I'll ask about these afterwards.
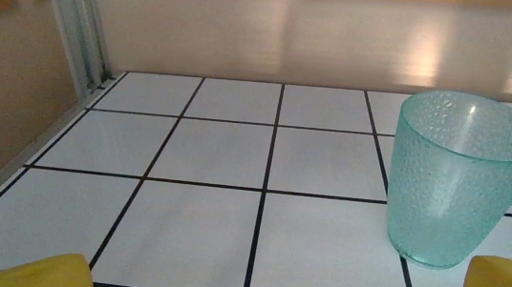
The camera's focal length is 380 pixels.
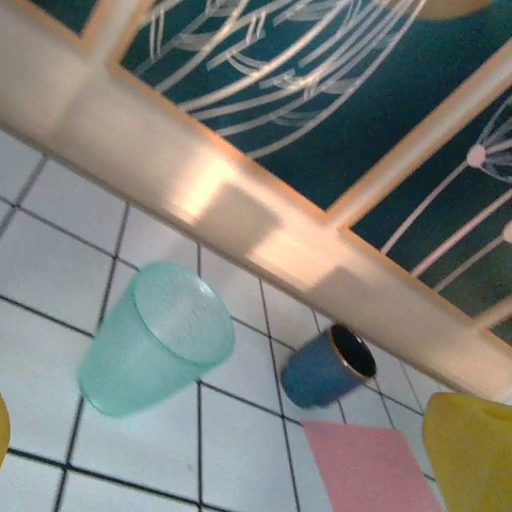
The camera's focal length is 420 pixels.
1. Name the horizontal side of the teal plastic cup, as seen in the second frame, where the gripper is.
right
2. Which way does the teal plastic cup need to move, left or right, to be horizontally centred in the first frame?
left
